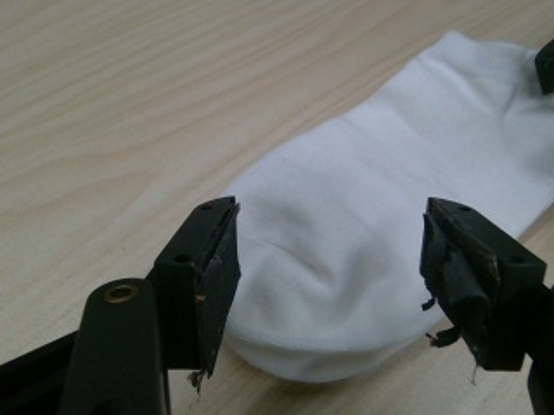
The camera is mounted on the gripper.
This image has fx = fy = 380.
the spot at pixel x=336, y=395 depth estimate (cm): 11.1
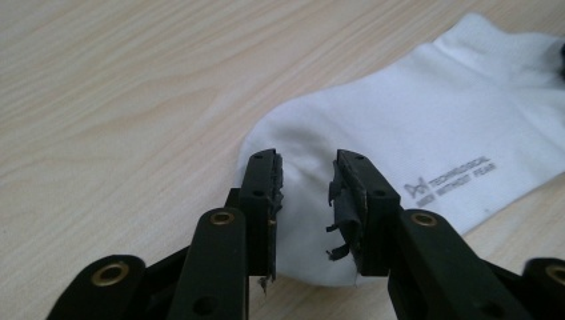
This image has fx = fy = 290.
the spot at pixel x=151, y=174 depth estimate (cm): 13.1
